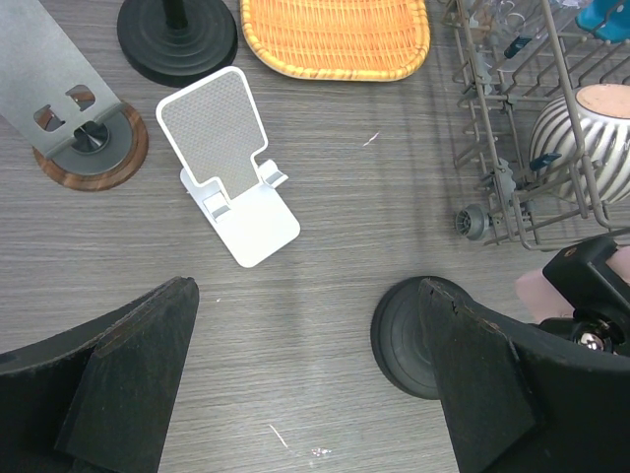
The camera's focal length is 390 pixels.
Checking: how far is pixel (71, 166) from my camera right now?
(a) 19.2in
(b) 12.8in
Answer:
b
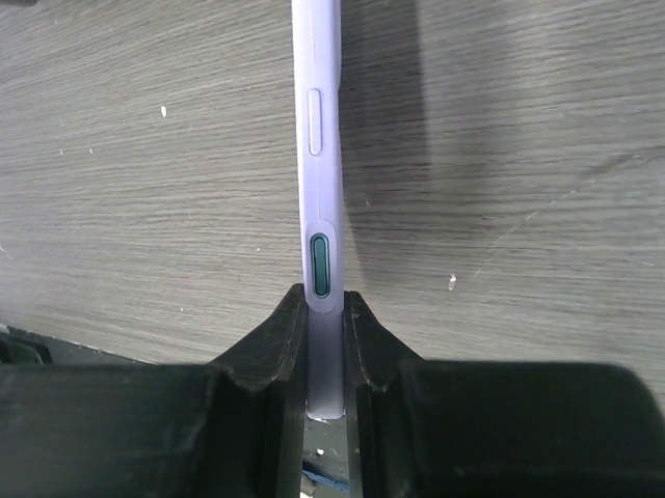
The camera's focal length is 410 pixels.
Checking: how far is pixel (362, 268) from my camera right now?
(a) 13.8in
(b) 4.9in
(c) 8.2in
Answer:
c
